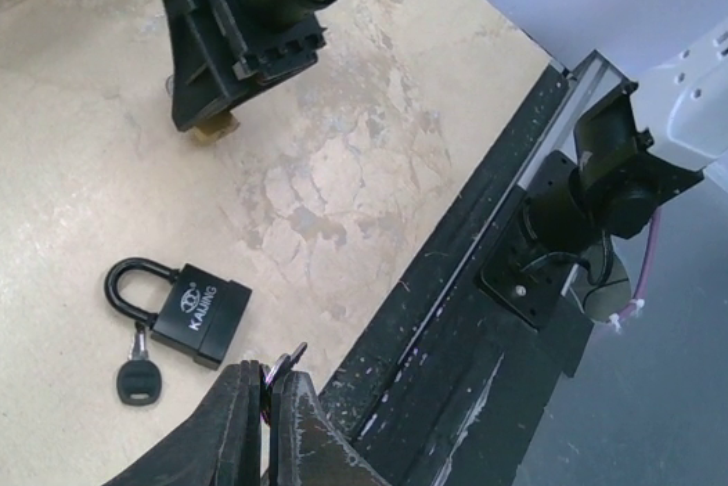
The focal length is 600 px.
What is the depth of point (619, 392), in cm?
49.5
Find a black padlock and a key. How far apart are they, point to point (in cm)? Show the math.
Black padlock: pixel (193, 324), depth ≈ 36.6 cm
Key: pixel (140, 380), depth ≈ 36.0 cm
Offset across the image ≈ 4.5 cm
Depth offset = 36.6 - 36.0 = 0.6 cm
Straight-line distance = √(offset across the image² + depth offset²) = √(4.5² + 0.6²) = 4.5 cm
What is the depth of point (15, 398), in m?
0.337
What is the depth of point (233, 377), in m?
0.129
